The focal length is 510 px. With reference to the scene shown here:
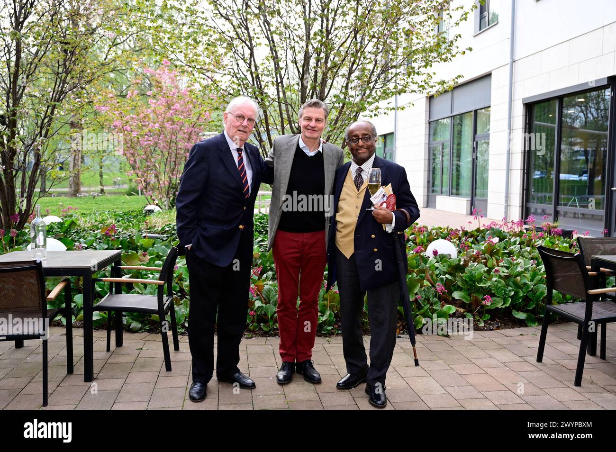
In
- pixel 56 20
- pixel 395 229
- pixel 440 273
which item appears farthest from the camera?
pixel 56 20

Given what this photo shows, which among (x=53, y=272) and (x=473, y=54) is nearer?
(x=53, y=272)

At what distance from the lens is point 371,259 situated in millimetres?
3275

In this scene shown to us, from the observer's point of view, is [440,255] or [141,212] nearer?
[440,255]

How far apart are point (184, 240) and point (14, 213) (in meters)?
6.08

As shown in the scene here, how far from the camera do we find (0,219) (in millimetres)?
8336

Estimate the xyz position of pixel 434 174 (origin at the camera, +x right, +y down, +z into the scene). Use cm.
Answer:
(482, -196, 1956)

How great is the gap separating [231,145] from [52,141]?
293 inches

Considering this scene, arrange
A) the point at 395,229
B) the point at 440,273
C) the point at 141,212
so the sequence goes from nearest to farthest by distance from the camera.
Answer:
the point at 395,229 < the point at 440,273 < the point at 141,212

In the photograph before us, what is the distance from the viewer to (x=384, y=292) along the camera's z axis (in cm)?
331

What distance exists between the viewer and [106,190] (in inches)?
1324

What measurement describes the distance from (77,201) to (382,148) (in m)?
14.7

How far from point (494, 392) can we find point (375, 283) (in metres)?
1.11

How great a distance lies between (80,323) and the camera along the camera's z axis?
15.7 ft

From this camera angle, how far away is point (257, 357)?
4.09 m

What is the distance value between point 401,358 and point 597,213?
833 centimetres

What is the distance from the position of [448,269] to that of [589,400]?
94.3 inches

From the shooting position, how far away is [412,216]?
3.29m

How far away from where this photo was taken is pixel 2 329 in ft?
10.8

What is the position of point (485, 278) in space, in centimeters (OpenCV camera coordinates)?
(185, 54, 534)

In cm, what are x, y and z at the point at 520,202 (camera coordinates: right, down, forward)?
(546, -60, 1323)

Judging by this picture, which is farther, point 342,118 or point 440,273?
point 342,118
